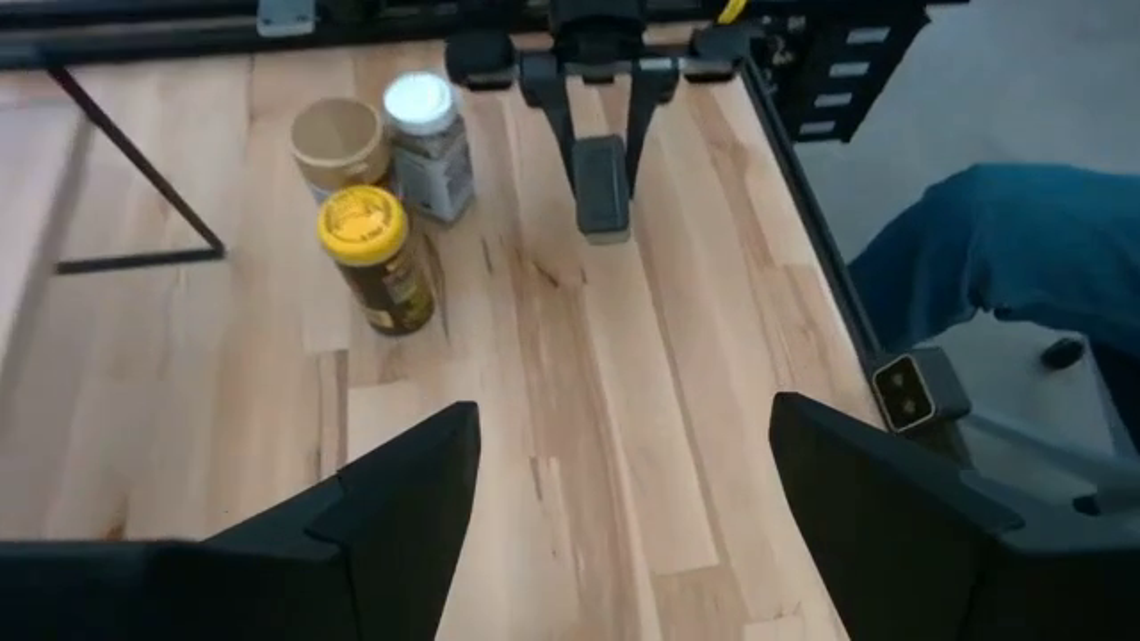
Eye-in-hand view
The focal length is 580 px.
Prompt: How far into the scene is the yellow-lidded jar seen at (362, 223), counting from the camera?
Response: 32.4 cm.

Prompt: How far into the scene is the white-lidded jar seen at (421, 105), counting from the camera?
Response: 36.9 cm.

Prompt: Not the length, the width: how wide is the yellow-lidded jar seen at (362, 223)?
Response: 4.4 cm.

